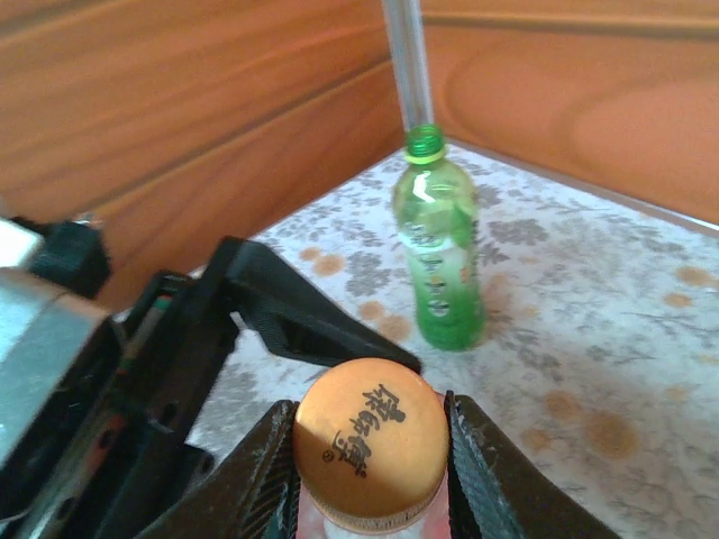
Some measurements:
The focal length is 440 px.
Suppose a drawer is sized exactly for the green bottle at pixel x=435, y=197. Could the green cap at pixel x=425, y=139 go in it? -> yes
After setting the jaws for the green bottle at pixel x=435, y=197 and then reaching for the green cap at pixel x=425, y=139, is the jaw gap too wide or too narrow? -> too wide
